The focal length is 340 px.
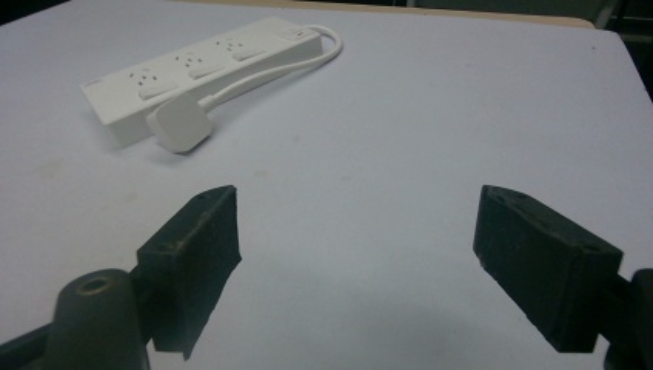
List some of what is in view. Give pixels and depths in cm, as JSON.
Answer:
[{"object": "strip", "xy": [200, 70], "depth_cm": 29.6}]

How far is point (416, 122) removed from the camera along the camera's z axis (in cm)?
26.3

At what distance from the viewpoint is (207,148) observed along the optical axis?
25.9 cm

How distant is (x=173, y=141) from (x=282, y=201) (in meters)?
0.096

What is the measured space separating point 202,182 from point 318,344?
0.137 metres

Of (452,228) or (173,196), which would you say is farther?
(173,196)

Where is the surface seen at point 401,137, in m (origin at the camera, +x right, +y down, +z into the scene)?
(0.056, -0.035, 0.251)

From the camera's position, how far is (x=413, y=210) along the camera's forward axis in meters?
0.202

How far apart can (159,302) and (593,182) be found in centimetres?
24.7

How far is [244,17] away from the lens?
0.460 m

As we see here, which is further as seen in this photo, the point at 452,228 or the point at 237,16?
the point at 237,16

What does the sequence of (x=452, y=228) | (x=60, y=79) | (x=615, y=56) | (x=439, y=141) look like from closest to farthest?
1. (x=452, y=228)
2. (x=439, y=141)
3. (x=615, y=56)
4. (x=60, y=79)

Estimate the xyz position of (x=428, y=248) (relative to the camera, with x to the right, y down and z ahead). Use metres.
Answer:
(0.056, 0.035, 0.183)

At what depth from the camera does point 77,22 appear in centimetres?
50.2

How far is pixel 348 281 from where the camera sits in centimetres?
17.3

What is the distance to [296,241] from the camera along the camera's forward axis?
0.631 feet

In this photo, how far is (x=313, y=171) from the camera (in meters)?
0.232

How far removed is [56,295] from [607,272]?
233mm
